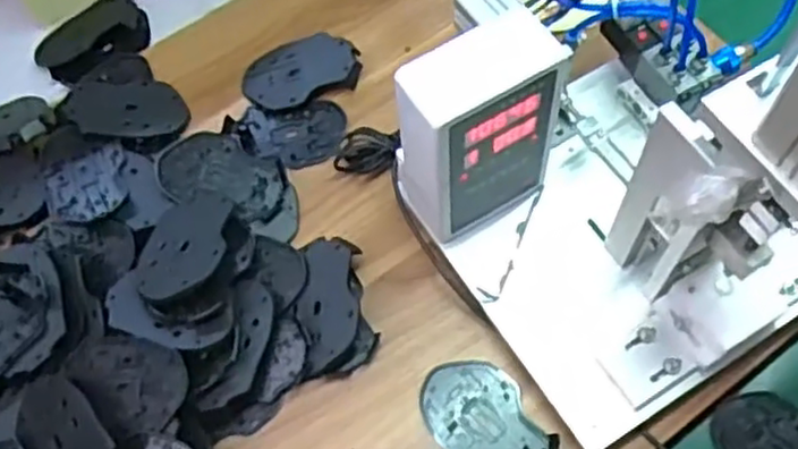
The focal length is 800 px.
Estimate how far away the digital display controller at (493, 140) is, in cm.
61.4
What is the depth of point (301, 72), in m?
0.772
